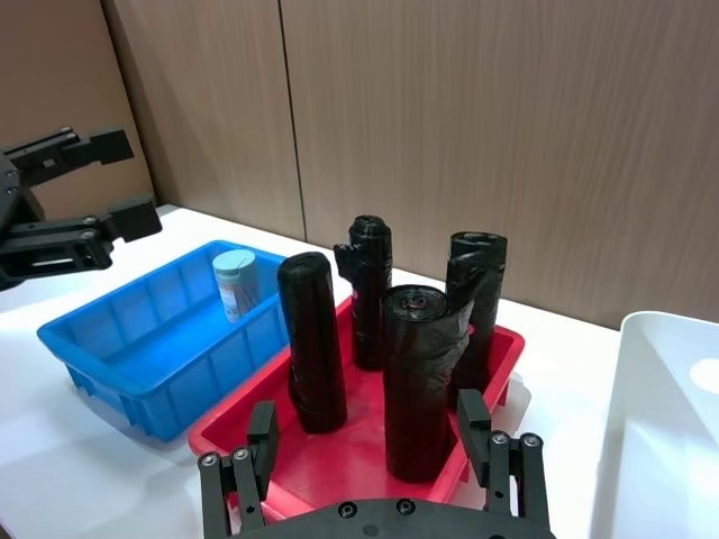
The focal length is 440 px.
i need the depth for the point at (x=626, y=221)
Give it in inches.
I'd estimate 18.0 in.
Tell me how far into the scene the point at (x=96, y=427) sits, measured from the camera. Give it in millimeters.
Around 416 mm.
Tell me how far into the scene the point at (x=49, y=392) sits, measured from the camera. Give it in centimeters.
It's about 45.9 cm away.
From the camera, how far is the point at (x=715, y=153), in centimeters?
39.2 cm from the camera.
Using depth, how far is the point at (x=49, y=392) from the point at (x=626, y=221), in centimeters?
Around 62.8 cm, point to point.
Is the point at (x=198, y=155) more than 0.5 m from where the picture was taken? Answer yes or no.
Yes.
